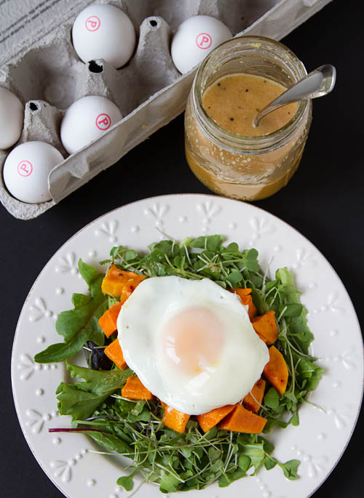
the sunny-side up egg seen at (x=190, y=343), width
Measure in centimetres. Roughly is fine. approximately 10 centimetres
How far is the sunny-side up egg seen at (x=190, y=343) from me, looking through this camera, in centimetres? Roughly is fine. approximately 57 centimetres
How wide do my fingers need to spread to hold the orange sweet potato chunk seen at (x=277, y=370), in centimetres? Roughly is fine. approximately 2 centimetres
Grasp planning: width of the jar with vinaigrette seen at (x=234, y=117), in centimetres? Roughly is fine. approximately 9 centimetres
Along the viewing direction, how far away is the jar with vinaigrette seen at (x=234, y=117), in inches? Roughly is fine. approximately 23 inches
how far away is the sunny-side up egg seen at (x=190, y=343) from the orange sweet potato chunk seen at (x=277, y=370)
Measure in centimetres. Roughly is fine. approximately 7 centimetres
